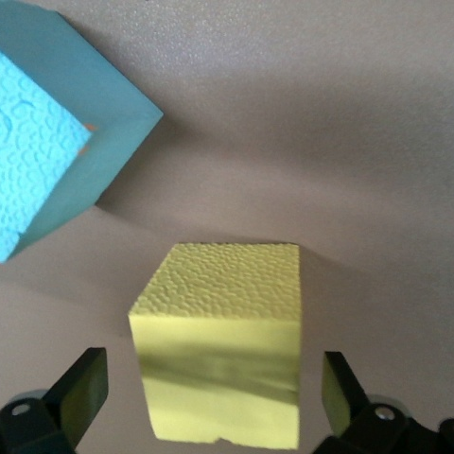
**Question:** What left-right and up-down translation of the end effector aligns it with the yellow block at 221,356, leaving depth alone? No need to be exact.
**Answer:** 0 centimeters to the right; 2 centimeters up.

